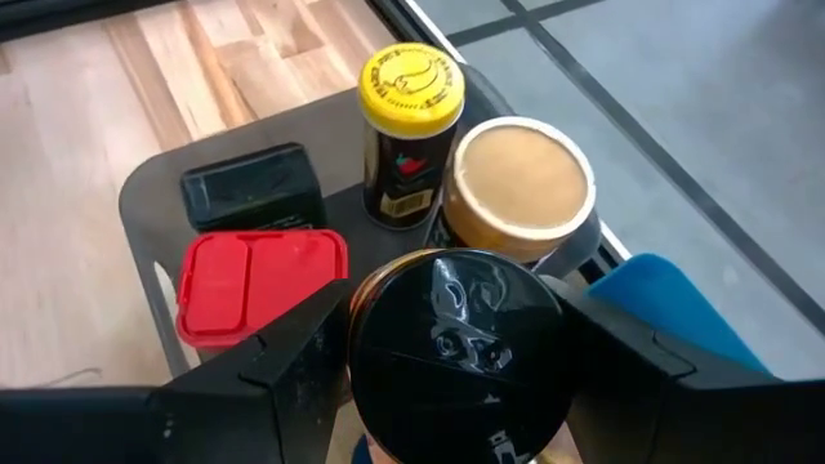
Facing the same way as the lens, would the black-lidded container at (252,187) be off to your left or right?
Left.

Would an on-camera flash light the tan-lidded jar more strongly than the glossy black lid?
No.

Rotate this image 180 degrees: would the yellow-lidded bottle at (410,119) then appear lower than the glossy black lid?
Yes.

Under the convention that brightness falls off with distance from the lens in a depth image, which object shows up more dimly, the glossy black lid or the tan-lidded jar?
The tan-lidded jar.

